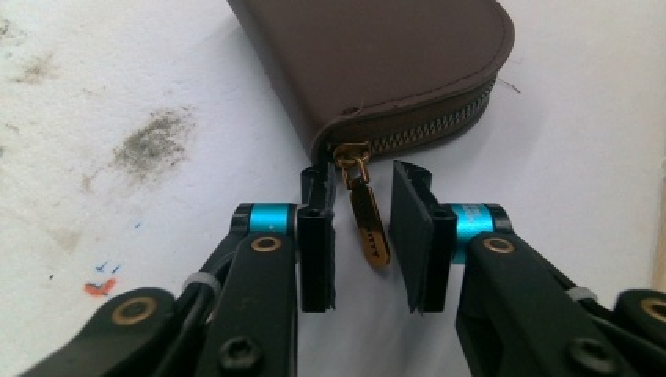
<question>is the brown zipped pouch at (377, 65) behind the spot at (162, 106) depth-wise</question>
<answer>No.</answer>
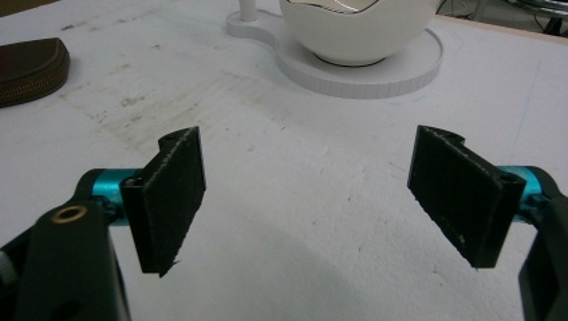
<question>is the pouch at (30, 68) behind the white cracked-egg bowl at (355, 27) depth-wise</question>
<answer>Yes.</answer>
